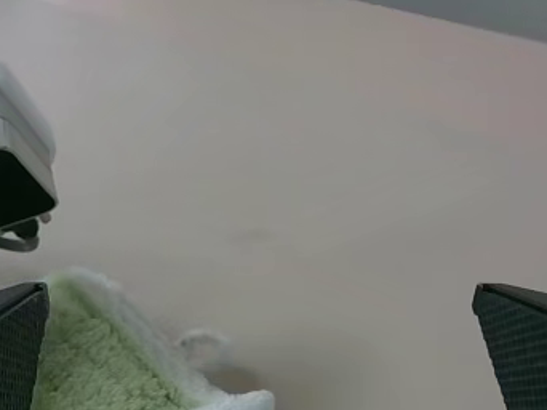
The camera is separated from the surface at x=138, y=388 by 20 centimetres.
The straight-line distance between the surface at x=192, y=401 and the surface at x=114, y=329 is 4 centimetres.
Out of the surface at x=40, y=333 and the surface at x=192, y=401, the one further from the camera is the surface at x=192, y=401.
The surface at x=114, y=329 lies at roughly 21 centimetres from the camera.
